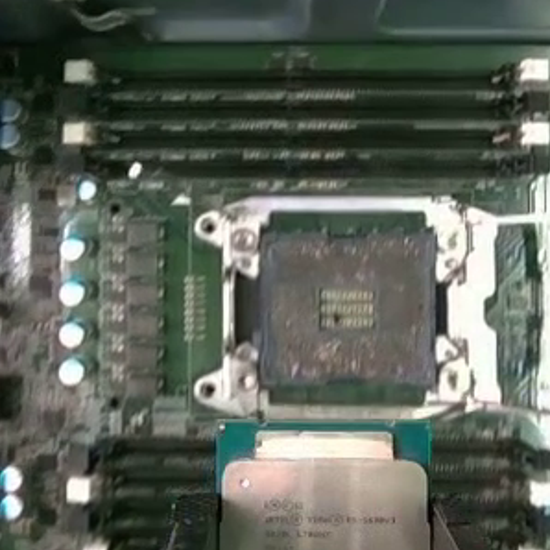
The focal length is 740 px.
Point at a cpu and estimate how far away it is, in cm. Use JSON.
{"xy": [322, 545], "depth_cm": 14.9}
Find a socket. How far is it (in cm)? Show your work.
Pixel: (344, 307)
Endpoints: (261, 309), (434, 309)
Apparent span = 434 - 261 = 173 px
True span ~ 5.8 cm
Distance from the camera = focal length * true span / apparent span = 740 * 5.8 / 173 = 24.8 cm
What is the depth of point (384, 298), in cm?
24.7
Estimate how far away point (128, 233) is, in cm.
24.8
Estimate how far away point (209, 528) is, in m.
0.14
